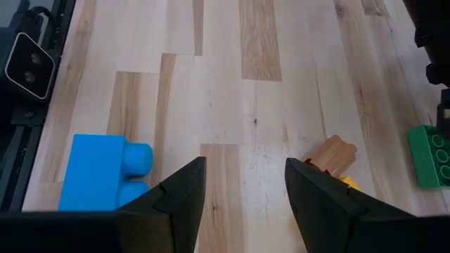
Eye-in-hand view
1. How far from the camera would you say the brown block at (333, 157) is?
Approximately 20.4 cm.
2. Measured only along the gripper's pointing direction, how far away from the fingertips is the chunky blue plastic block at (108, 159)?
Roughly 5.8 cm.
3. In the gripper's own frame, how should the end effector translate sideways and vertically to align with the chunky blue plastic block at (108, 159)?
The gripper should go 10.0 cm left and 2.8 cm down.
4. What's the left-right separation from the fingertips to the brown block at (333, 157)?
It's 8.7 cm right.
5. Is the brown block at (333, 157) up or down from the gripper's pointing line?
For pointing at the brown block at (333, 157), the required vertical shift in the end effector's frame is down.
